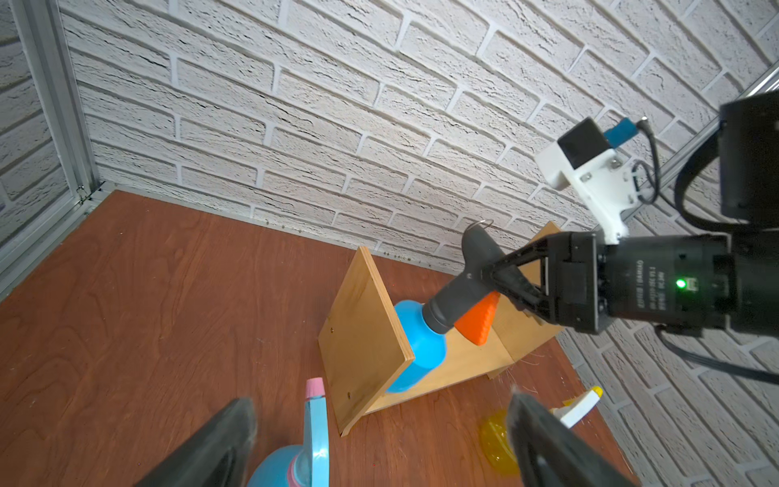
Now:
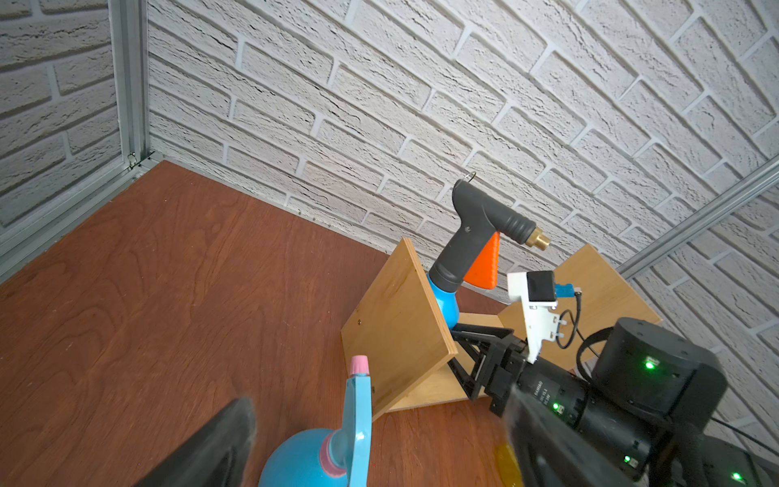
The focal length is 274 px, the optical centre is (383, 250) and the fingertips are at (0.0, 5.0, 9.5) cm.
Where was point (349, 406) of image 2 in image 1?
[307, 429]
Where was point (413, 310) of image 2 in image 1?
[374, 319]
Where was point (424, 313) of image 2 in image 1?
[382, 321]
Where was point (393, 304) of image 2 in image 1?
[357, 312]
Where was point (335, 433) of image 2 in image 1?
[300, 454]
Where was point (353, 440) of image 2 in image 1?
[311, 461]
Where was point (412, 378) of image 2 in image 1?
[379, 384]
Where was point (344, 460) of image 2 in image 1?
[306, 479]
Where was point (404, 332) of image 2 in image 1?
[368, 339]
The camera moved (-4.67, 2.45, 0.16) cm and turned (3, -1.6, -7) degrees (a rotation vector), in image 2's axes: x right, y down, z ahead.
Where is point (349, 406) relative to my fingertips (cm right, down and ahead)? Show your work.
In image 1: (307, 429)
Lens distortion: small
Corrected for the turn = (307, 429) rotated by (-3, 1.6, 7) degrees = (290, 438)
Parallax in x = 290 - 349 = -59 px
Pixels from centre = 290 - 383 = -93 px
Depth = (focal length · move right - pixels from centre · move ahead) / parallax = (274 · (-4.67) - (-93) · 0.16) / (-59) = (-1279.58 - (-14.88)) / (-59) = -1264.7 / (-59) = 21.4 cm
Right of the camera ≈ -2.7 cm
Down from the camera ≈ 11.3 cm
From the fingertips = (right, down, depth) - fingertips = (-2.7, 11.3, 21.4) - (0.0, 5.0, 9.5) = (-2.7, 6.3, 11.9) cm
Would the fingertips close on that exact spot? no
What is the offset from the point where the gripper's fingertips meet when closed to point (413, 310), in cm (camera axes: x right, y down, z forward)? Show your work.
In image 1: (374, 319)
Lens distortion: small
Corrected for the turn = (374, 319) rotated by (-3, 1.6, 7) degrees = (372, 333)
Parallax in x = 372 - 413 = -41 px
Pixels from centre = 372 - 383 = -11 px
Depth = (focal length · move right - pixels from centre · move ahead) / parallax = (274 · (-4.67) - (-11) · 0.16) / (-41) = (-1279.58 - (-1.76)) / (-41) = -1277.82 / (-41) = 31.2 cm
Right of the camera ≈ 3.4 cm
Down from the camera ≈ 6.4 cm
From the fingertips = (right, down, depth) - fingertips = (3.4, 6.4, 31.2) - (0.0, 5.0, 9.5) = (3.4, 1.4, 21.7) cm
Would the fingertips close on that exact spot? no
